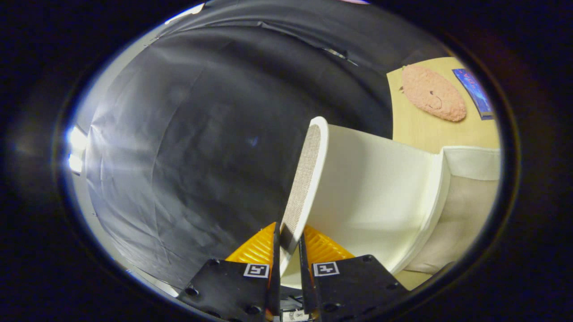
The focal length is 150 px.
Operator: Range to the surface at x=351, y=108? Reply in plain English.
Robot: The surface at x=351, y=108 appears at a camera distance of 16.1 inches.
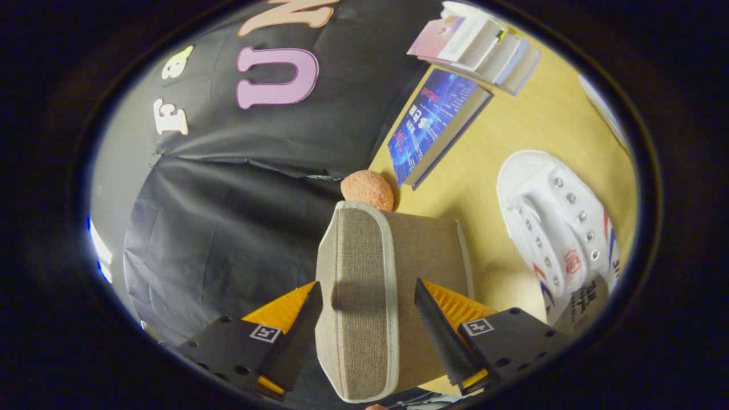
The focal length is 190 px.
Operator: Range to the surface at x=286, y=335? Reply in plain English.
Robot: The surface at x=286, y=335 appears at a camera distance of 2.6 inches.
